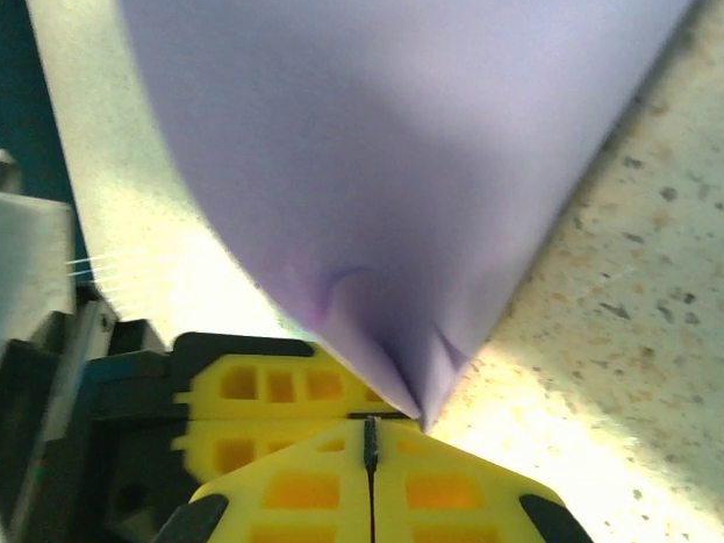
Q: Depth to pixel [604, 226], please. In centimetres, please. Number only.
A: 8
Q: Tell me the distance between pixel [615, 447] and pixel [510, 226]. In centimetres, please. Number only.
A: 5
Q: Need to know how much deeper pixel [510, 226] is than pixel [701, 418]. In centimetres, please. Number only.
A: 2
Q: Looking at this photo, would you say pixel [615, 447] is nearer to the camera than pixel [267, 468]?
A: No.
Q: Can you tell how far pixel [274, 428] is from the camera (centimetres)? Number only.
A: 11
Q: Pixel [472, 112] — depth (centimetres)? Number only.
A: 10
